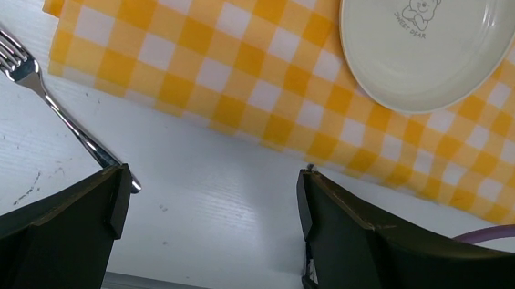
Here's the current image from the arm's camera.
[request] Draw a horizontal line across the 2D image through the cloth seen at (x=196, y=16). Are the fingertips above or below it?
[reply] below
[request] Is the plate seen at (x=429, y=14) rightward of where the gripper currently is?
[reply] yes
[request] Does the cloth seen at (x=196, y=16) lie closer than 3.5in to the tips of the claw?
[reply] no
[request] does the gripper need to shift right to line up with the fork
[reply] no
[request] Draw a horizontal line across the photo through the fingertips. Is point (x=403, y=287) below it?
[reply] yes
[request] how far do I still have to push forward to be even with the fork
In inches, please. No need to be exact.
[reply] 6
